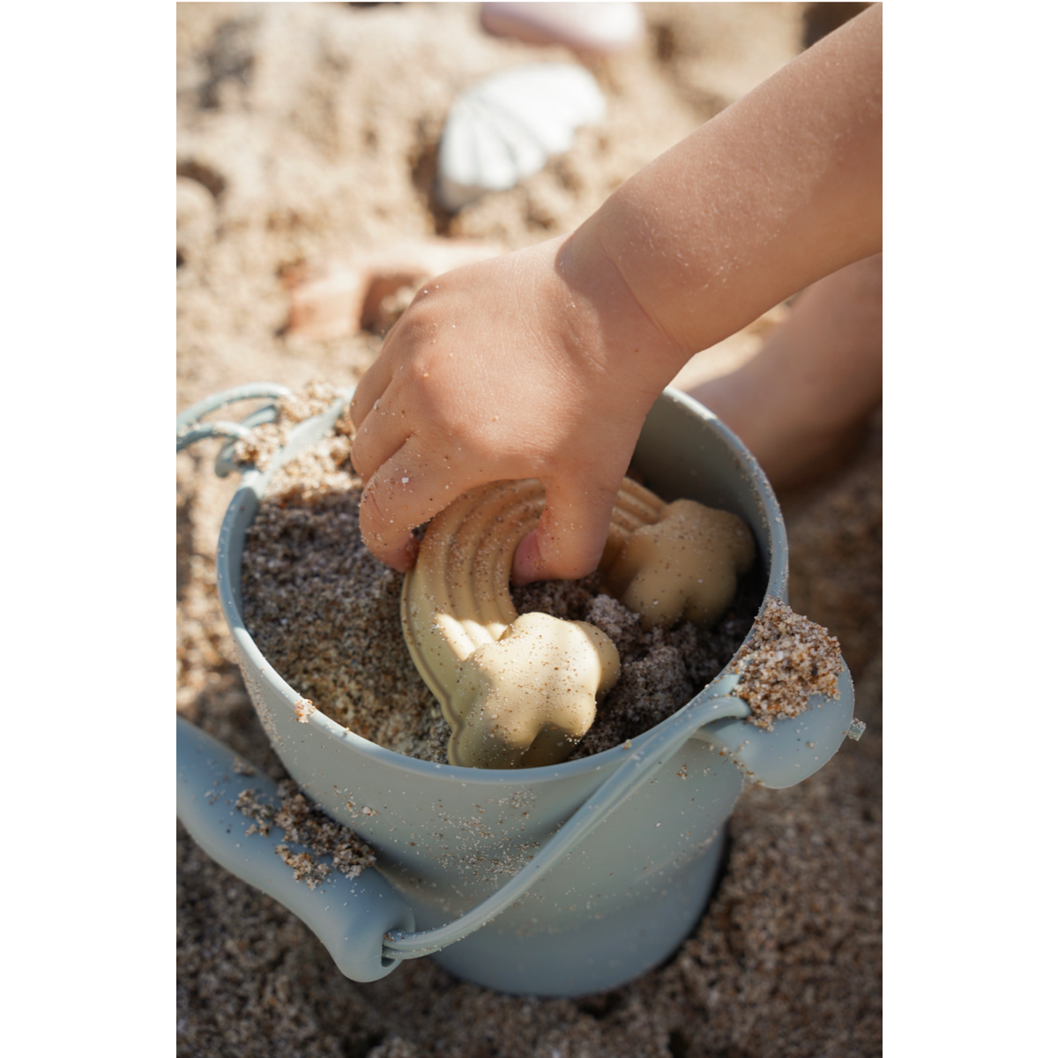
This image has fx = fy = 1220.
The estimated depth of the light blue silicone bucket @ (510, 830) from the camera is 0.303 metres.
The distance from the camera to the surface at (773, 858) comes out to 0.425 metres.
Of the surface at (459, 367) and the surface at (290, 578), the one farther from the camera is the surface at (290, 578).
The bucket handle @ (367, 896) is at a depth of 0.318 metres.
